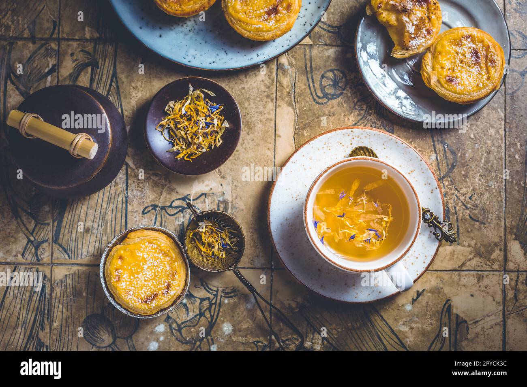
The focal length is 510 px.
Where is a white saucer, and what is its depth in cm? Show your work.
Pixel: (296, 196)
Endpoints: (299, 281), (395, 137)
Apparent size = sqrt((395 - 299)^2 + (281 - 137)^2) = 173 px
True size: about 14.8 cm
Distance from the camera = focal length * true size / apparent size = 510 * 14.8 / 173 = 43.6 cm
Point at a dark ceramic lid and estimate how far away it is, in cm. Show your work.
Pixel: (54, 156)
Endpoints: (48, 187), (71, 85)
Apparent size = sqrt((71 - 48)^2 + (187 - 85)^2) = 105 px
True size: about 8.8 cm
Distance from the camera = focal length * true size / apparent size = 510 * 8.8 / 105 = 42.7 cm
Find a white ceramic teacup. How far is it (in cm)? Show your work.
Pixel: (386, 259)
Endpoints: (333, 164), (407, 290)
Apparent size = sqrt((407 - 333)^2 + (290 - 164)^2) = 146 px
True size: about 11.0 cm
Distance from the camera = focal length * true size / apparent size = 510 * 11.0 / 146 = 38.4 cm
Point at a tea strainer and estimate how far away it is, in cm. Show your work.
Pixel: (229, 259)
Endpoints: (187, 203), (298, 347)
Apparent size = sqrt((298 - 187)^2 + (347 - 203)^2) = 182 px
True size: about 16.9 cm
Distance from the camera = focal length * true size / apparent size = 510 * 16.9 / 182 = 47.4 cm
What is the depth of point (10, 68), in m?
0.489
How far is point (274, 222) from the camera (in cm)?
43.7
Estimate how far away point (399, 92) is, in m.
0.470
